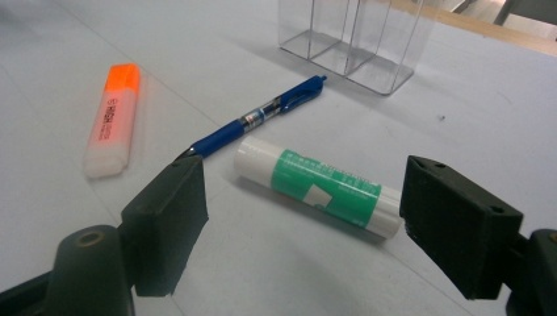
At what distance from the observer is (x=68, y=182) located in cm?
18.3

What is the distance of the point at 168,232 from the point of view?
0.070 metres

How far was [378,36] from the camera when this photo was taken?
0.217 m

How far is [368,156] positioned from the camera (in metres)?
0.198

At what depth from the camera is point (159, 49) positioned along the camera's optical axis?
29.7 cm

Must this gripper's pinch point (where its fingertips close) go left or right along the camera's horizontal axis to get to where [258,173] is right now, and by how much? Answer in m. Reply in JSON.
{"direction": "left", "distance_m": 0.021}

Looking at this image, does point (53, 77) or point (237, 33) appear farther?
point (237, 33)

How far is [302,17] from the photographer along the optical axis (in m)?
0.260

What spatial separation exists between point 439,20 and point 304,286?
0.413 meters

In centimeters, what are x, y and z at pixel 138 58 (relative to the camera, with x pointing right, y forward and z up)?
(-14.0, 28.5, 9.9)

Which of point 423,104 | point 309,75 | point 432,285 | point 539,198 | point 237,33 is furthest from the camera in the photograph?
point 237,33

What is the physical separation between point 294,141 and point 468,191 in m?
0.139

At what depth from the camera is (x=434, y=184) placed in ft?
0.271

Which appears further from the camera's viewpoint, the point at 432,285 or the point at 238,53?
the point at 238,53

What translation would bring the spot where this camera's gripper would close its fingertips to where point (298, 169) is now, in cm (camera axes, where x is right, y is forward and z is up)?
(0.3, 4.9, 0.0)

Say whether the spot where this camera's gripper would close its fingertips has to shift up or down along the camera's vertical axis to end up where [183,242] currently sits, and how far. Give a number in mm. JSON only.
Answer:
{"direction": "down", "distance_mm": 17}

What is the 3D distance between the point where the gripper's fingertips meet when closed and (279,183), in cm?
5.5

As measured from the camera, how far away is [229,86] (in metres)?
0.252

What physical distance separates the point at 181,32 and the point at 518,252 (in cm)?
34.5

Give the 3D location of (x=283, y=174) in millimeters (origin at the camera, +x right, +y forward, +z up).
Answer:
(3, 163, -10)

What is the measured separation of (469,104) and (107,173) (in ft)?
0.918

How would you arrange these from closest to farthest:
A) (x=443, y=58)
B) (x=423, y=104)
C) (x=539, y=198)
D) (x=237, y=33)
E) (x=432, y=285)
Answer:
(x=432, y=285) < (x=539, y=198) < (x=423, y=104) < (x=443, y=58) < (x=237, y=33)

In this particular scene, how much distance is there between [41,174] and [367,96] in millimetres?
247

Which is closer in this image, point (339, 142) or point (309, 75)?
point (339, 142)

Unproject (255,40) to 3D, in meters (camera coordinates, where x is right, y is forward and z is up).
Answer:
(-0.024, 0.309, 0.127)

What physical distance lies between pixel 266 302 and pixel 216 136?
0.356 feet

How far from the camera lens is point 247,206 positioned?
17.2 centimetres
